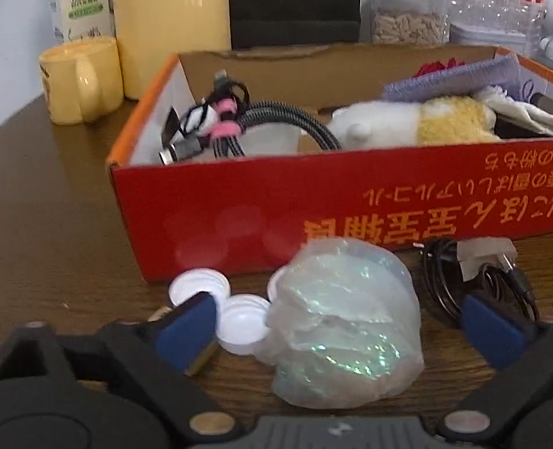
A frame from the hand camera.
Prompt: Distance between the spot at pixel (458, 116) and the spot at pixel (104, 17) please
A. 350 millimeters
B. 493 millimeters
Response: B

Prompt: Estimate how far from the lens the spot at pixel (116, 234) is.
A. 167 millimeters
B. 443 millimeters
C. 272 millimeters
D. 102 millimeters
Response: C

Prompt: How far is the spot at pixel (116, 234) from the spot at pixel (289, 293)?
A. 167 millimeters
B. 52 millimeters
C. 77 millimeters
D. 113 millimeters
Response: A

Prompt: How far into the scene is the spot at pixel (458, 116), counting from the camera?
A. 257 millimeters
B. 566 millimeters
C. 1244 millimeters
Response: A

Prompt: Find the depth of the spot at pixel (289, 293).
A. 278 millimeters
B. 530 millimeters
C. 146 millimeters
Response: C

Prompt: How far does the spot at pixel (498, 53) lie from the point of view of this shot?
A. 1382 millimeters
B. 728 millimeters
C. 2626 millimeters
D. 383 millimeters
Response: D

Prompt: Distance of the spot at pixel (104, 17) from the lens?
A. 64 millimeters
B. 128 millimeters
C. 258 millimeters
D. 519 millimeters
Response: D

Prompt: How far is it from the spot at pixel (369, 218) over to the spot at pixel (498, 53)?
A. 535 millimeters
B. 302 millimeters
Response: B

